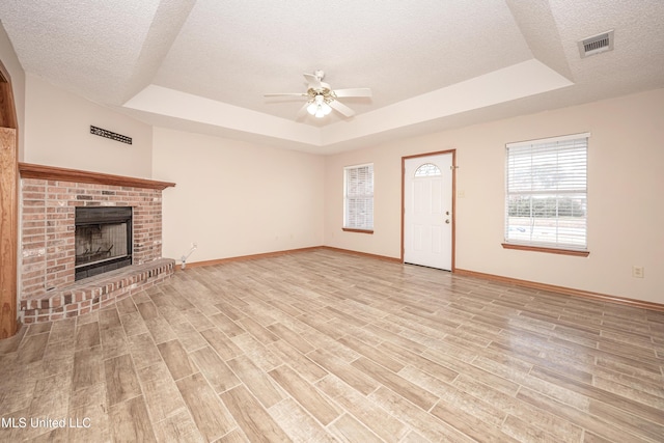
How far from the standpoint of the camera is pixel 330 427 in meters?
1.35

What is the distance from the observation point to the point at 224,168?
5.17 metres

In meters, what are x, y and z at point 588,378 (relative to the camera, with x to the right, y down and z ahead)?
(1.74, 1.06, 1.77)

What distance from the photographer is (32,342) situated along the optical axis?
2148 millimetres

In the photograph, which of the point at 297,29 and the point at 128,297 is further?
the point at 128,297

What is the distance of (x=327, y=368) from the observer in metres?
1.85

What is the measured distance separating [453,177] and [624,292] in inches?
101

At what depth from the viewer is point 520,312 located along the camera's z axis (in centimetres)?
284

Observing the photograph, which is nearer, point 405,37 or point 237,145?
point 405,37

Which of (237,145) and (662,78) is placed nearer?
(662,78)

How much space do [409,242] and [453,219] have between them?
1003 mm

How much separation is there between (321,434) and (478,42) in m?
3.59

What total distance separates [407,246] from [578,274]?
2537 mm

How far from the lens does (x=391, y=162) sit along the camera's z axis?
5.49 metres

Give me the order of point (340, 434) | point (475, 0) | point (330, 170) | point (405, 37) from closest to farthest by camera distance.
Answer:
point (340, 434) → point (475, 0) → point (405, 37) → point (330, 170)

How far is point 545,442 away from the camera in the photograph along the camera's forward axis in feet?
4.17

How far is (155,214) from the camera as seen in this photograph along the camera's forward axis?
4.27 m

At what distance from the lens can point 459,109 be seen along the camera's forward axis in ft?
12.0

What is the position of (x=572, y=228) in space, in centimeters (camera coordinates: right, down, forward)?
(322, 10, 350)

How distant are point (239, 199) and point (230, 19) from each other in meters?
3.49

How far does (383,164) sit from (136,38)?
14.6 feet

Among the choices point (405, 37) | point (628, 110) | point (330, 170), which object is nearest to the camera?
point (405, 37)

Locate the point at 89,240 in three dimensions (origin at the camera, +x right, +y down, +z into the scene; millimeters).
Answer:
(-3173, 245, 3418)
